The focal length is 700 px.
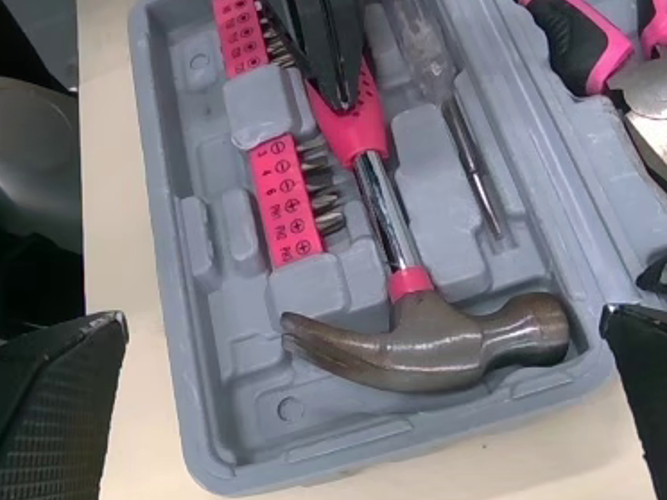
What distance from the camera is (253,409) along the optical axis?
204 millimetres

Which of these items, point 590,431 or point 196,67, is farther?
point 196,67

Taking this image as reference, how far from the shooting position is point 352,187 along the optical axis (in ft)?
0.739

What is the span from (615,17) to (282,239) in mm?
127

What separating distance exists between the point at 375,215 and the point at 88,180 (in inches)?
4.64

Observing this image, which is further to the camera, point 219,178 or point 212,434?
point 219,178

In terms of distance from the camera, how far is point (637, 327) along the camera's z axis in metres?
0.093

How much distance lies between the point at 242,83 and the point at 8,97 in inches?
7.92

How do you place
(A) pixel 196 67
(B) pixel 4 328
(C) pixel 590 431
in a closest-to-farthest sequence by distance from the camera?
(C) pixel 590 431 → (A) pixel 196 67 → (B) pixel 4 328

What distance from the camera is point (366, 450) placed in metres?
0.185

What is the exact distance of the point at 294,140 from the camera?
9.25 inches

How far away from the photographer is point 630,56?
0.708 feet

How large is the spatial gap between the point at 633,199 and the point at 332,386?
9.8cm

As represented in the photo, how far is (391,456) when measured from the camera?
186mm

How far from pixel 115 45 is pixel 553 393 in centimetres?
22.3

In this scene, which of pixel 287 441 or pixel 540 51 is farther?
pixel 540 51

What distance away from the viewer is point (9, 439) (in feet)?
0.202

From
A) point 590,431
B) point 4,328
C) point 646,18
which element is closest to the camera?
point 590,431

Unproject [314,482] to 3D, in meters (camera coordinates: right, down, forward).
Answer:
(-0.005, 0.064, 0.193)

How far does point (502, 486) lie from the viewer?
185 mm

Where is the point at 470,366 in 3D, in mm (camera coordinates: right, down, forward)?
(36, 31, 188)

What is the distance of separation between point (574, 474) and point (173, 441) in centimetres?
11.4

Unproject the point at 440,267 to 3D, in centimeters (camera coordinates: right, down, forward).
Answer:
(3.0, 0.5, 20.4)
